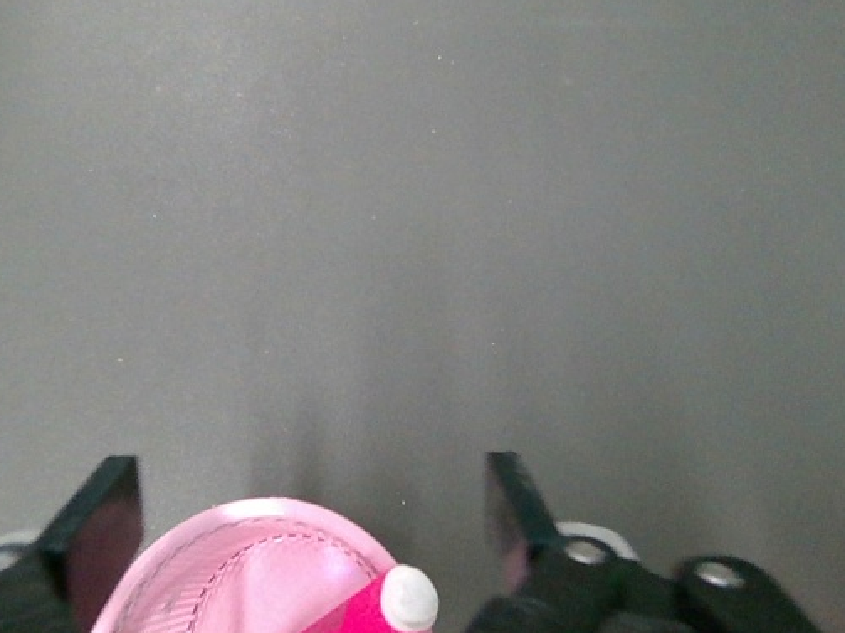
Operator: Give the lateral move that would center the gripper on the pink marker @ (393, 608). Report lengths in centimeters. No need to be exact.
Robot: 2 to the right
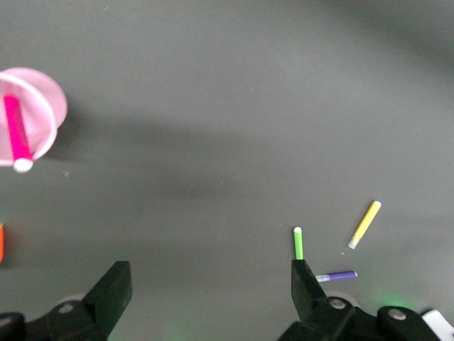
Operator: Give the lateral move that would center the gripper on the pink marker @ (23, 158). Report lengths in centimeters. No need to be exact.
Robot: 19 to the left
